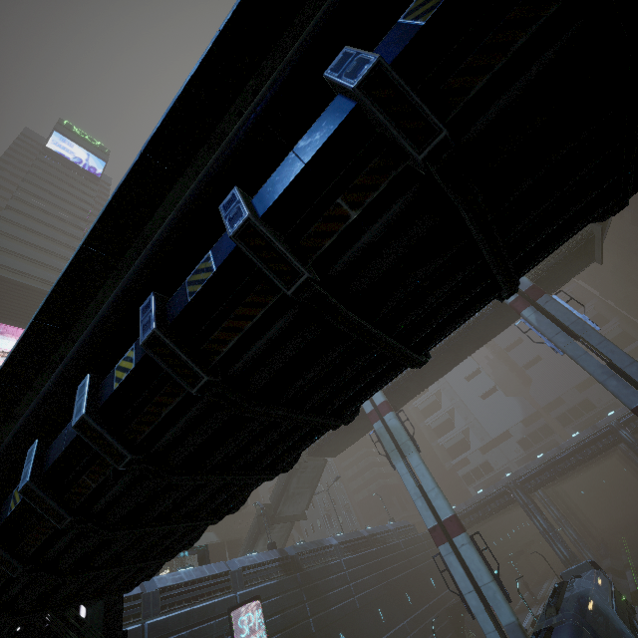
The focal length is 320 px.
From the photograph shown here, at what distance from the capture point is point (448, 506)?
69.9ft

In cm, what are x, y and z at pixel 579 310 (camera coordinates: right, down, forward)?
(6206, -202, 7594)

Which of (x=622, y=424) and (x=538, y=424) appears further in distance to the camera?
(x=538, y=424)

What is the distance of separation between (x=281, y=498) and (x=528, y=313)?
27.7m

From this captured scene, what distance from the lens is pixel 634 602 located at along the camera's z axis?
28.9 meters

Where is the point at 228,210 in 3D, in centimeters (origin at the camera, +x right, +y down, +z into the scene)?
(-76, -91, 268)

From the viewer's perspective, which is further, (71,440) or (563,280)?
(563,280)

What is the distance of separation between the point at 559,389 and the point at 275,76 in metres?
91.6

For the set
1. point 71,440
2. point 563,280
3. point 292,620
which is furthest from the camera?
point 563,280

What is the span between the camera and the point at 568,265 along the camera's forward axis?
24688mm

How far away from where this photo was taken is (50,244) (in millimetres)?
41500

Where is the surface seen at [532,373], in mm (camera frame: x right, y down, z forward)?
(51949, 13199, 77500)

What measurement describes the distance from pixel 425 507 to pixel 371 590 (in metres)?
14.3

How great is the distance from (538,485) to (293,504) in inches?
1196

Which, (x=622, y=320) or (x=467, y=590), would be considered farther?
(x=622, y=320)

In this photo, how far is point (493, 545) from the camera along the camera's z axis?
57.4 m

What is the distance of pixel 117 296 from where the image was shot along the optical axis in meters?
3.47

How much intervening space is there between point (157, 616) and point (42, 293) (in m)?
34.7

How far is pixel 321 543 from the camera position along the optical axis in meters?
30.0

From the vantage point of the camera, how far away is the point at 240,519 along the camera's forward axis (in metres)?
49.1

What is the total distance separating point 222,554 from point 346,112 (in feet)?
174

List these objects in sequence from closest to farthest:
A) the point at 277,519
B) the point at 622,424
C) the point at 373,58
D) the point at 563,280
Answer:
the point at 373,58, the point at 563,280, the point at 277,519, the point at 622,424

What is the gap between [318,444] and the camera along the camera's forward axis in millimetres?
31266
